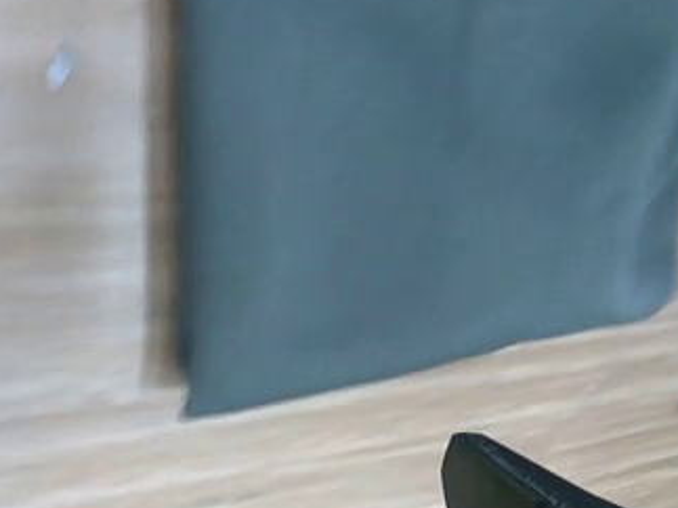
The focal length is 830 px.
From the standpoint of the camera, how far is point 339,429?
0.258m

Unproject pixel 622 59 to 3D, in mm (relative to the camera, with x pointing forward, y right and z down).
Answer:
(247, 78, -53)

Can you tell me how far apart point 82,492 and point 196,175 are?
92 millimetres

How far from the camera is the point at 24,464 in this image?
0.200 meters

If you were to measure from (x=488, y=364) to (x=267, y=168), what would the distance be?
0.406ft

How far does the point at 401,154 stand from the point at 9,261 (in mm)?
103

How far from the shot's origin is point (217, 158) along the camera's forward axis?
0.195 meters

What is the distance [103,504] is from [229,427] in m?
0.042

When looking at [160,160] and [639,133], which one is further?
[639,133]

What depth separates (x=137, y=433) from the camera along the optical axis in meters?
0.217

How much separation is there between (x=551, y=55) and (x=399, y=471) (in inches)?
5.41

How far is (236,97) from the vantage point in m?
0.199

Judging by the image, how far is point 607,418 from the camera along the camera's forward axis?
33.5cm

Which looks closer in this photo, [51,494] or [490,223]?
[51,494]

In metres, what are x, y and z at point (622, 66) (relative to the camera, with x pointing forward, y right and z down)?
(0.248, 0.078, -0.052)

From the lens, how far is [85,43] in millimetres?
183

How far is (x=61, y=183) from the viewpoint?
0.188m

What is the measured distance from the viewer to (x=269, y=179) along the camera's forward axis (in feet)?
0.663

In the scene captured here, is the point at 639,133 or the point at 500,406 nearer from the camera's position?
the point at 639,133

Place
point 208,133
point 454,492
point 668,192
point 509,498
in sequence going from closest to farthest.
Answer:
point 509,498, point 454,492, point 208,133, point 668,192

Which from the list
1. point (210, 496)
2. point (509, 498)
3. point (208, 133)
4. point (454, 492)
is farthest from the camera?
point (210, 496)

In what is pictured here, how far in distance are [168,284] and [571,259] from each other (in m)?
0.121

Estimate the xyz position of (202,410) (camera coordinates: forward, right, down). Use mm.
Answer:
(213, -36, 41)
